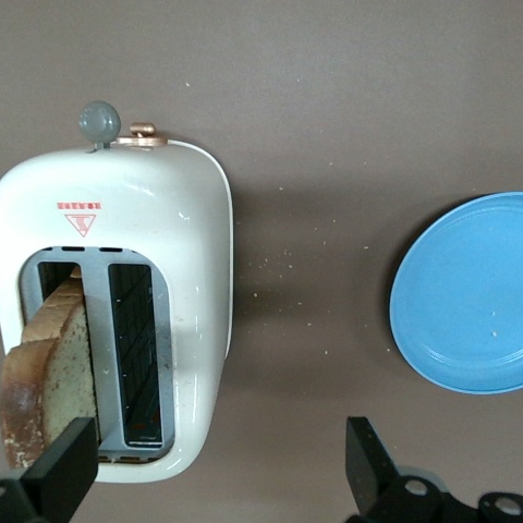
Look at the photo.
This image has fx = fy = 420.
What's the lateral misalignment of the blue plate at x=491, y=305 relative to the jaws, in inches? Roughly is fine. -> Right 10 in.
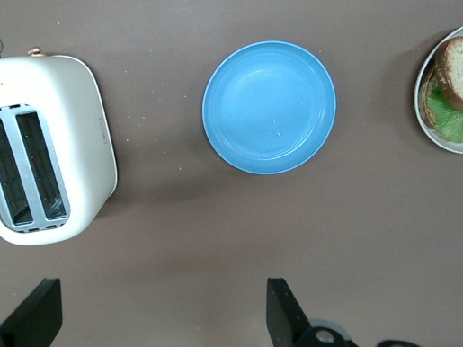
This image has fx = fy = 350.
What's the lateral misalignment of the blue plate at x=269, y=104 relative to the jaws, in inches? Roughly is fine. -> Right 5 in.
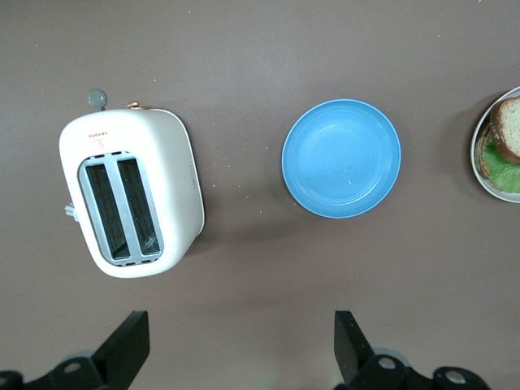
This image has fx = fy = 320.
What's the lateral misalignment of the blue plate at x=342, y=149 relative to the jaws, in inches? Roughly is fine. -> Right 6 in.
